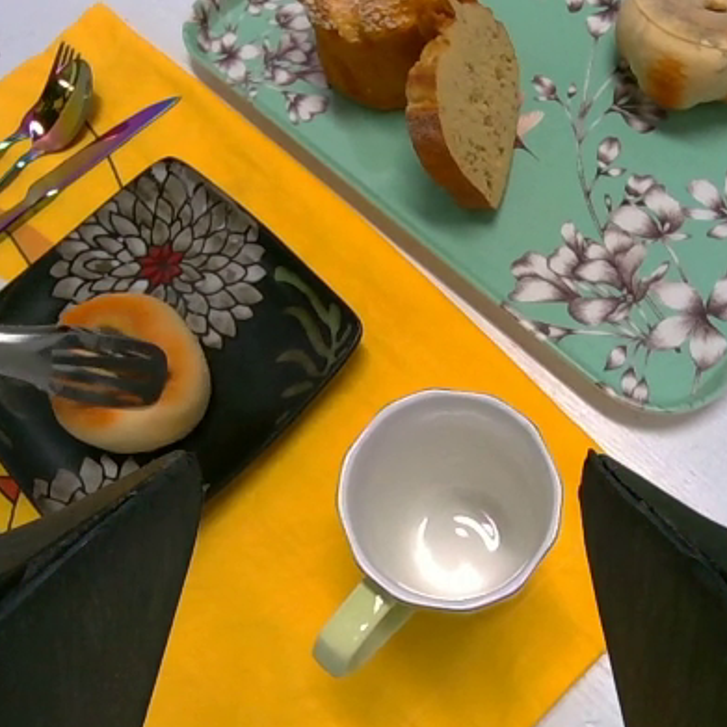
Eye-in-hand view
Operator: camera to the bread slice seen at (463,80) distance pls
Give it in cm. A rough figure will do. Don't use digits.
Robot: forty centimetres
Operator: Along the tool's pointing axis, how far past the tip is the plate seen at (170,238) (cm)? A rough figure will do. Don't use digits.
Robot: twenty-seven centimetres
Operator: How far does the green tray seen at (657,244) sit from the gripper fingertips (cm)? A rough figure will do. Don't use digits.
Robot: thirty-two centimetres
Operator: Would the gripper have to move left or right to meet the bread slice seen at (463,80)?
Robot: right
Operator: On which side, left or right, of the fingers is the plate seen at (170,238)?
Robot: left
